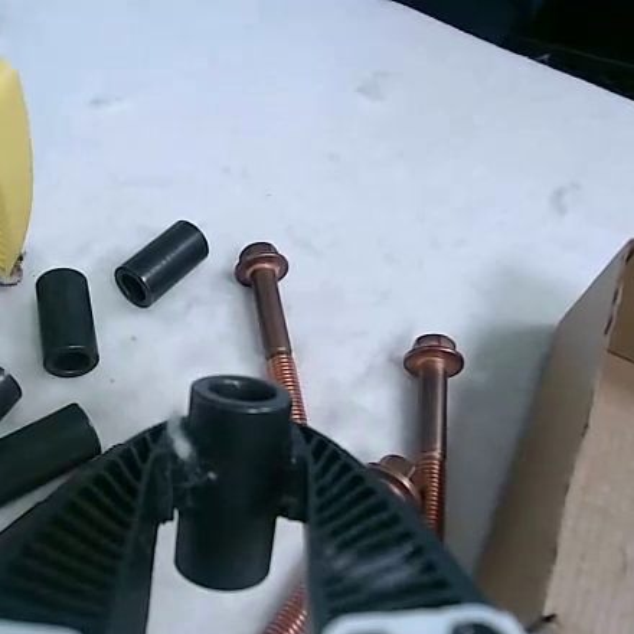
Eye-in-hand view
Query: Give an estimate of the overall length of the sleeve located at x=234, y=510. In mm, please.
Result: 42 mm
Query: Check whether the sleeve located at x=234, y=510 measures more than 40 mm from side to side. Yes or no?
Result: no
